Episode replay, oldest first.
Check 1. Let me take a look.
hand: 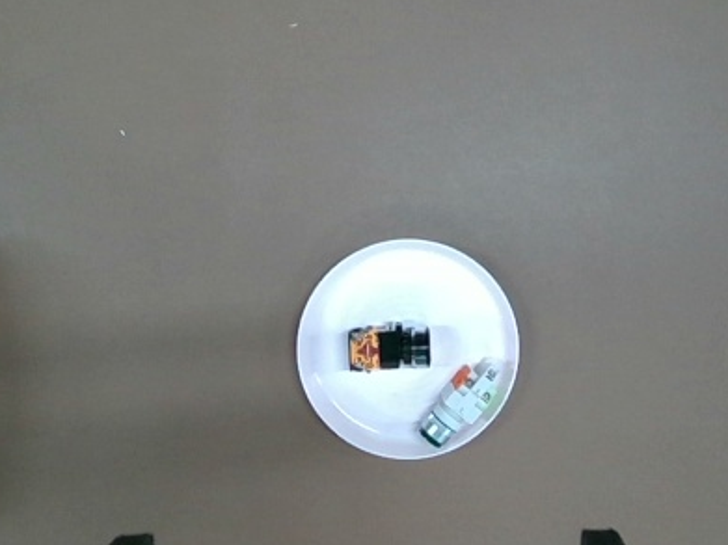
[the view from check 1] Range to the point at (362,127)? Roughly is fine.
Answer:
60 centimetres.
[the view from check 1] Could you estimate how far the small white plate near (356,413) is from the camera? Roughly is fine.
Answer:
61 centimetres.
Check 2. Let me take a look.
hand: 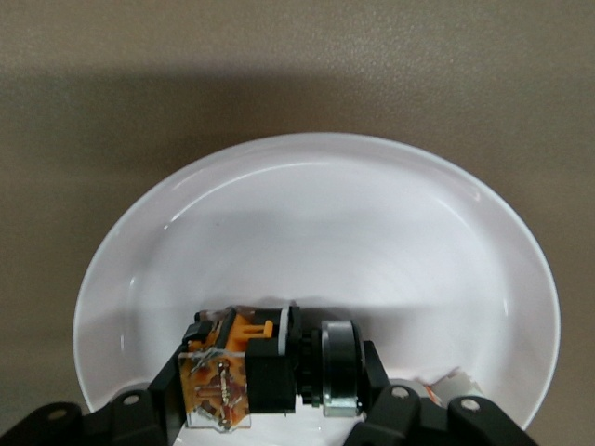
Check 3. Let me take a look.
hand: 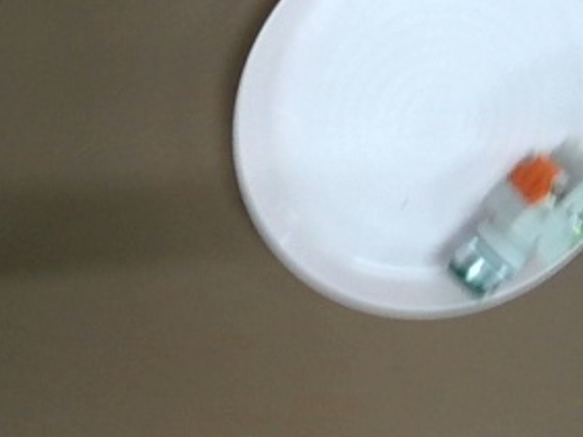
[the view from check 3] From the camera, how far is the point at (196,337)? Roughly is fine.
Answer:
41 centimetres.
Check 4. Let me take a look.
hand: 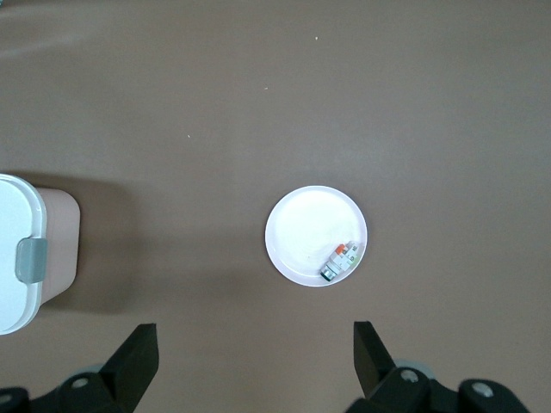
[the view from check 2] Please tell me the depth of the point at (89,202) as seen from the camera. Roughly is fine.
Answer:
13 centimetres.
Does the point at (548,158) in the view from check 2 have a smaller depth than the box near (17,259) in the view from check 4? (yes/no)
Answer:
Yes.
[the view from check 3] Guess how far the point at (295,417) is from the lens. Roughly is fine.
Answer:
43 centimetres.
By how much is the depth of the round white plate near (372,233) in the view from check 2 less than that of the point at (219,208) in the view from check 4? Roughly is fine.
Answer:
48 centimetres.
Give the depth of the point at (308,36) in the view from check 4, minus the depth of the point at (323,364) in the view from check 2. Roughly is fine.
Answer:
47 centimetres.
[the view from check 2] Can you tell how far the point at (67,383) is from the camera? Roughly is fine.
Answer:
16 centimetres.
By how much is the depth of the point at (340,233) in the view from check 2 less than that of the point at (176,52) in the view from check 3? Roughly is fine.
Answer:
21 centimetres.
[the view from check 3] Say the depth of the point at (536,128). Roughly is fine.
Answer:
37 centimetres.
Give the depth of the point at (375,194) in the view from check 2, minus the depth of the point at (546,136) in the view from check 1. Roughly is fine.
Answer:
-47 centimetres.
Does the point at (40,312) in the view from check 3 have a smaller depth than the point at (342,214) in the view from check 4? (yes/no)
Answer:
Yes.
